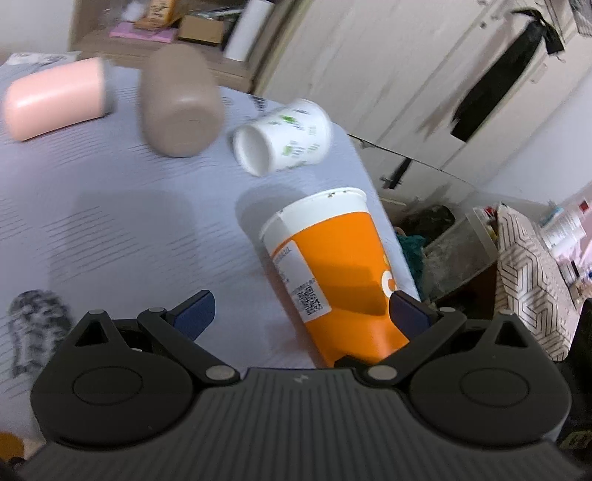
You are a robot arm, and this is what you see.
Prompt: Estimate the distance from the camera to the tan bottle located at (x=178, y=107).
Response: 18.2 centimeters

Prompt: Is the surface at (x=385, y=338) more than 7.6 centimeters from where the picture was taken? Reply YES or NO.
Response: YES

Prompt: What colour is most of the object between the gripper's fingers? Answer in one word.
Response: Orange

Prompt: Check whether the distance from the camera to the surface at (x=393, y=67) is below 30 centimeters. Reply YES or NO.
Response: NO

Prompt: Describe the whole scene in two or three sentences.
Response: A black two-fingered gripper reaches over a table with a pale bluish cover, with an orange container with a white rim between its fingers. A white cup with a green print, a greyish-brown rounded container and a pink cylinder are also on the table. White cupboard doors, a shelf with assorted items and a patterned fabric item are in the background.

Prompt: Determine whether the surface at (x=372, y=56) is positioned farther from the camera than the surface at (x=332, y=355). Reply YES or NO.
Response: YES

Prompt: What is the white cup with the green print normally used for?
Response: Holding drinks

